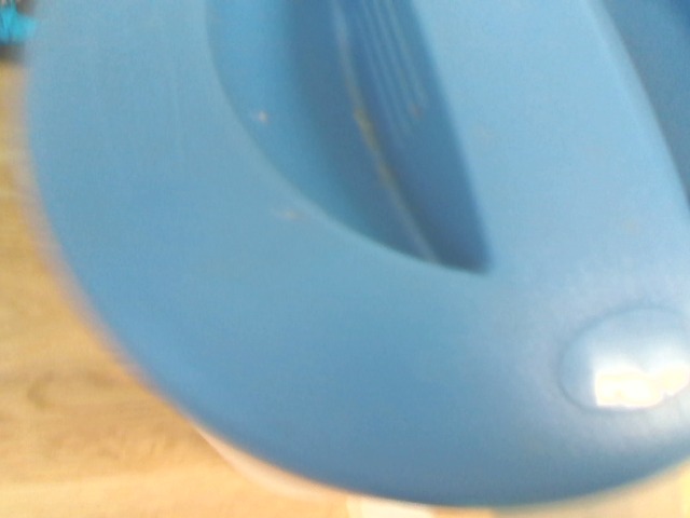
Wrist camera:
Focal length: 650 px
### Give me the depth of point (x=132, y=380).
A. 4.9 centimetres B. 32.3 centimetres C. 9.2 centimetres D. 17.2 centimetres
B.

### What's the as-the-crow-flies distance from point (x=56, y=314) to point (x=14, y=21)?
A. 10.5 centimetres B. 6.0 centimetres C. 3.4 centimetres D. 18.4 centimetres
D.

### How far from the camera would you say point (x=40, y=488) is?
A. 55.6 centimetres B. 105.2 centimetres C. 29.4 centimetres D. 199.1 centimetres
C.

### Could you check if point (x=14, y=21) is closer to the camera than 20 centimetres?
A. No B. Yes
A.

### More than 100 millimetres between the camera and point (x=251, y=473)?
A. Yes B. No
A.

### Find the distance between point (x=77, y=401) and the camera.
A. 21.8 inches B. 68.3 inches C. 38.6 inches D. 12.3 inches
D.

